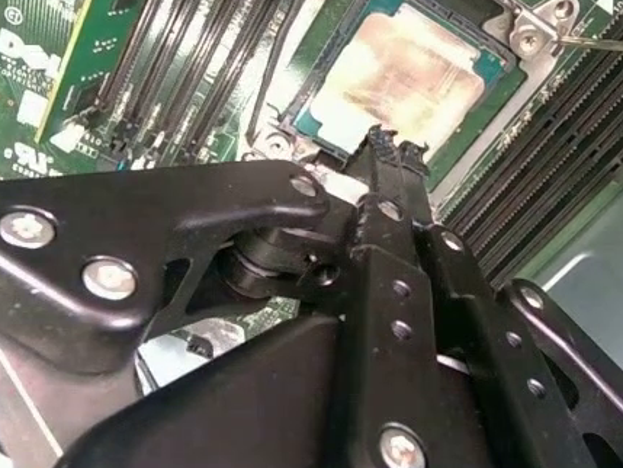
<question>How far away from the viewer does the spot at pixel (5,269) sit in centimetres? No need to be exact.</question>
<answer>7 centimetres from the camera.</answer>
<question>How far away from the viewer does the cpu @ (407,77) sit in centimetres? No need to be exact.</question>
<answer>17 centimetres from the camera.</answer>
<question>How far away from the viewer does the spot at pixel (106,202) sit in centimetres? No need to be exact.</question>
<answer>8 centimetres from the camera.</answer>
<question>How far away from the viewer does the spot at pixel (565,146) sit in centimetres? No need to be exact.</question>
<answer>18 centimetres from the camera.</answer>
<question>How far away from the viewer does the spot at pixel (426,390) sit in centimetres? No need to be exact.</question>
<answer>7 centimetres from the camera.</answer>
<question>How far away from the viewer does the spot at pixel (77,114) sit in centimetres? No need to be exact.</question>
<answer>17 centimetres from the camera.</answer>
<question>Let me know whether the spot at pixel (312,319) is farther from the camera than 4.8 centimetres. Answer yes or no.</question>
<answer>yes</answer>
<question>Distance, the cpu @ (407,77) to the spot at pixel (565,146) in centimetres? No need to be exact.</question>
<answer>~6 centimetres</answer>
